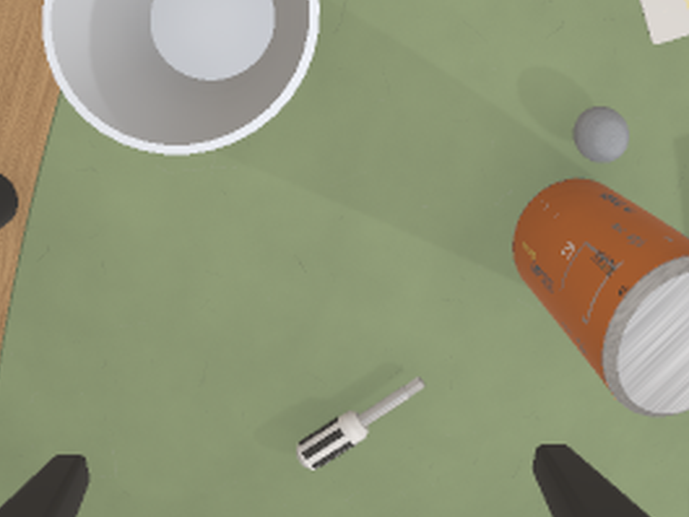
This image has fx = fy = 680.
Taking depth into account, the cup at (180, 16) and pixel (448, 510) are three hundred fifteen millimetres apart.
Measured point to point, pixel (581, 362) and the screwdriver at (349, 429) are one hundred thirty-six millimetres apart.
Measured from the camera, the cup at (180, 16) is two hundred eighty-eight millimetres away.
In camera coordinates, the screwdriver at (349, 429) has a depth of three hundred fifty-one millimetres.
